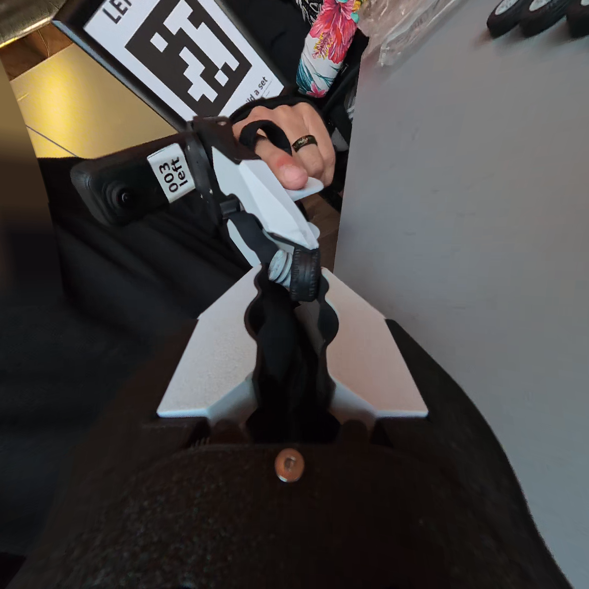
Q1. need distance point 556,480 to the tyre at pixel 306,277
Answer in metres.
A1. ~0.119 metres

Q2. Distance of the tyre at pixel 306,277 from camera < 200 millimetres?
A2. yep

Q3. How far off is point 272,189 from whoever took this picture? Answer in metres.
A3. About 0.131 metres.

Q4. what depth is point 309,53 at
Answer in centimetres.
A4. 62.2 centimetres or so.

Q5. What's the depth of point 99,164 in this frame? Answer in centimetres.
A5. It's 16.8 centimetres away.

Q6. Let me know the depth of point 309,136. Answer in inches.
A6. Maybe 7.5 inches.

